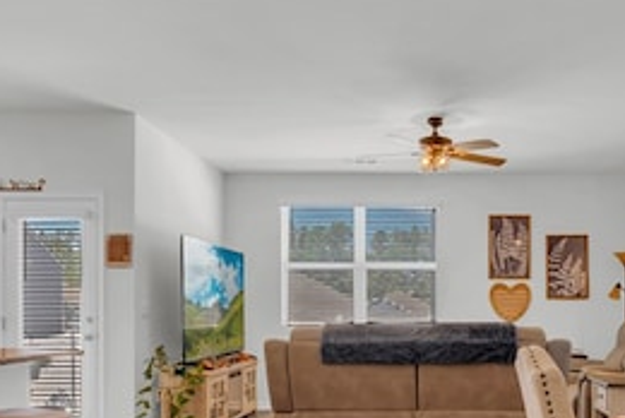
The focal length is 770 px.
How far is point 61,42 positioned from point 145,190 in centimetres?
186

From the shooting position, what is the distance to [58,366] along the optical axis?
19.7 ft

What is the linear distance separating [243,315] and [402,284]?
5.64ft

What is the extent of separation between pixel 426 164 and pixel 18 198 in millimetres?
3092

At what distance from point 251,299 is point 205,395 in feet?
7.76

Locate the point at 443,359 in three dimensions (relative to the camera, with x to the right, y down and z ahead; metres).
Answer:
(0.85, 0.97, 4.81)

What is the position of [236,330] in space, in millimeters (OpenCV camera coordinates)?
(-712, 1191, 7510)

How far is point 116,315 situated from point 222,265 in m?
1.40

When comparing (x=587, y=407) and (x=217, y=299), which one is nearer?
(x=587, y=407)

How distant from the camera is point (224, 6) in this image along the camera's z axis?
154 inches

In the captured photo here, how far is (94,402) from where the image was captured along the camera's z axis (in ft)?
19.5

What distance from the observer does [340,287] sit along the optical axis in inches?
329

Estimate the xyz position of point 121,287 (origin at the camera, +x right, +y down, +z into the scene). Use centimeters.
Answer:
(-141, 61, 598)

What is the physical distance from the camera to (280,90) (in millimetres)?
5317

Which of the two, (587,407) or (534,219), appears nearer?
(587,407)

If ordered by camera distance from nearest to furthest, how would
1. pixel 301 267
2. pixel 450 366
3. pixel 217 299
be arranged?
pixel 450 366 < pixel 217 299 < pixel 301 267

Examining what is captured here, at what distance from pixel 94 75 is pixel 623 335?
16.3 ft

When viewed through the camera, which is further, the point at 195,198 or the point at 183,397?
the point at 195,198

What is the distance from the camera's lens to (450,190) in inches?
325

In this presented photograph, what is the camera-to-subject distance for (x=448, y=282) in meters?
8.16

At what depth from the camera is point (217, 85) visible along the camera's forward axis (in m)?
5.28

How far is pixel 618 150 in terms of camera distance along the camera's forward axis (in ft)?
22.6

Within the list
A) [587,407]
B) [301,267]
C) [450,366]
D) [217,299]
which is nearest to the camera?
[450,366]
